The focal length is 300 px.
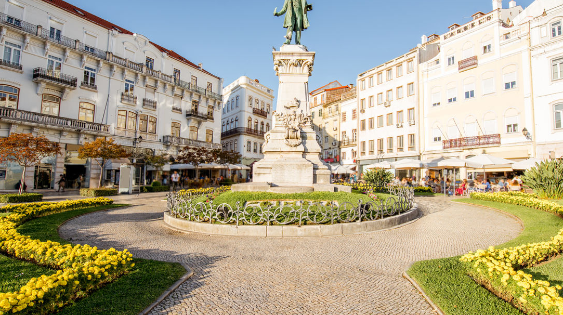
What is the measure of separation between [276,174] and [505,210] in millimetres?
9545

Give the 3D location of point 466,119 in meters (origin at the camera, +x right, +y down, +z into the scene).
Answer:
(18.13, -3.70, 28.99)

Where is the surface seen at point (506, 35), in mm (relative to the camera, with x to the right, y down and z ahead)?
(20579, -11189, 26826)

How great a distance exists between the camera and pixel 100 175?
28.0m

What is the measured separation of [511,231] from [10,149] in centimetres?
2507

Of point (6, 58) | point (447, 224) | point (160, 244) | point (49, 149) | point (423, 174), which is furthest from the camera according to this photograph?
point (423, 174)

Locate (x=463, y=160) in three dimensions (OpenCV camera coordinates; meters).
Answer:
(13.30, 0.20, 21.55)

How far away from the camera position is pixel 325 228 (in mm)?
8177

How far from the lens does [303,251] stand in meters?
6.78

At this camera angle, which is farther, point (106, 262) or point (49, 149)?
point (49, 149)

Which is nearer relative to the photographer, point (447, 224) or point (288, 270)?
point (288, 270)

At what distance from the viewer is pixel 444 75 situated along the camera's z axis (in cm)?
3133

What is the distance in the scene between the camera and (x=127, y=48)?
34.3 m

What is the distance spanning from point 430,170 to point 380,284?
2987cm

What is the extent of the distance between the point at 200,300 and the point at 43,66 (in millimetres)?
31228

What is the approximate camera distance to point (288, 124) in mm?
14323

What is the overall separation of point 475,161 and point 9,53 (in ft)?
120

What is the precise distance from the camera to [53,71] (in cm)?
2689

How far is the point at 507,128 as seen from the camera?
1020 inches

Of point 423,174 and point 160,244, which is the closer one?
point 160,244

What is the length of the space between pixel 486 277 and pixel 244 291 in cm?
365

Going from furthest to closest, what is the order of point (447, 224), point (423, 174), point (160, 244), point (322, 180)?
point (423, 174), point (322, 180), point (447, 224), point (160, 244)

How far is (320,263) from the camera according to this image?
589cm
